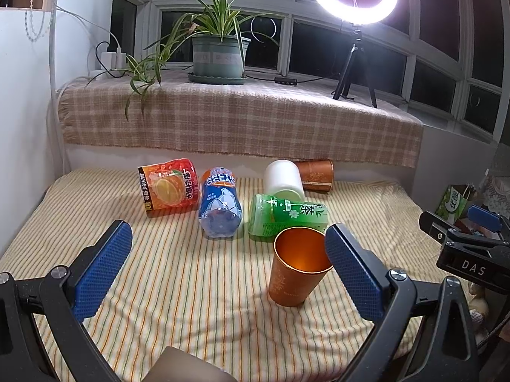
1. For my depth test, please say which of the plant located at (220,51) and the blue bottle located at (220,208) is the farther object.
plant
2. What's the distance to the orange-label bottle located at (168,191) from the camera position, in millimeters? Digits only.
361
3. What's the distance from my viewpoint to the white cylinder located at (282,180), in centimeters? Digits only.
39.0
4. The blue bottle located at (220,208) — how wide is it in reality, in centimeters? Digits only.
5.8
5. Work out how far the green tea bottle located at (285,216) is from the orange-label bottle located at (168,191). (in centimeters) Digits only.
18.4
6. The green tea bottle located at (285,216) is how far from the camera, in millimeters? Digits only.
324
